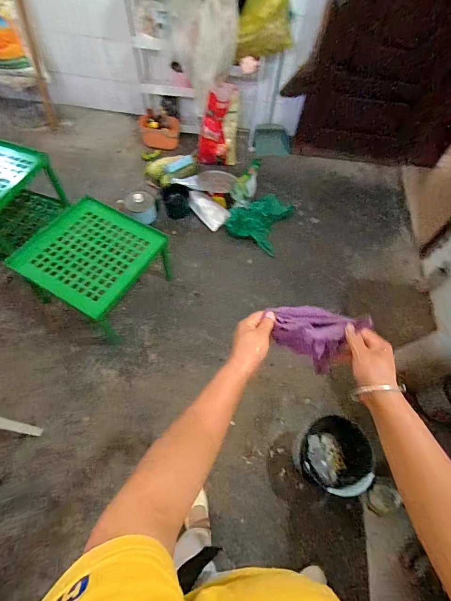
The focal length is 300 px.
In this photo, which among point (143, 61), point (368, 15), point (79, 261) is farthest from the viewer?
point (143, 61)

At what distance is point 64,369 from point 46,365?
9.7 cm

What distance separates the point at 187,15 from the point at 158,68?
358 mm

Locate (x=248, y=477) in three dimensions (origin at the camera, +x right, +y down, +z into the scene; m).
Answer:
(0.096, 0.728, 1.230)

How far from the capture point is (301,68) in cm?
201.1

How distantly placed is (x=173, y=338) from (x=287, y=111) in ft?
6.31

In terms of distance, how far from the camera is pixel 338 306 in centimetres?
170.7

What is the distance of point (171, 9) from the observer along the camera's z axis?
1694 mm

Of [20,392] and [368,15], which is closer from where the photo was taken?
[20,392]

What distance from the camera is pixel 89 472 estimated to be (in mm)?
1208

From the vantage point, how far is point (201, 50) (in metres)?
1.69

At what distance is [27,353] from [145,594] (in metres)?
1.53

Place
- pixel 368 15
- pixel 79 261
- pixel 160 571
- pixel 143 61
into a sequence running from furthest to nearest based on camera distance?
pixel 143 61
pixel 368 15
pixel 79 261
pixel 160 571

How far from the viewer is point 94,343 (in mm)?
1426

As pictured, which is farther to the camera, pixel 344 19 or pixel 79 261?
pixel 344 19

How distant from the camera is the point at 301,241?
1.75m

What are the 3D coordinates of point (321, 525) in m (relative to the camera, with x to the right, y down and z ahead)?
(0.354, 0.833, 1.104)

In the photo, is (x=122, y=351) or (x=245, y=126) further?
(x=245, y=126)

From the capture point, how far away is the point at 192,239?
1.91m

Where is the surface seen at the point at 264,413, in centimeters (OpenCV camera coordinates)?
(17.9, 51.3, 135.8)

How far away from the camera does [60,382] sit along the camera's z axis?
138.7 centimetres

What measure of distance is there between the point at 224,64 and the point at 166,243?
122.7 centimetres

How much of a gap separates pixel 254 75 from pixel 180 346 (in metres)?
1.72
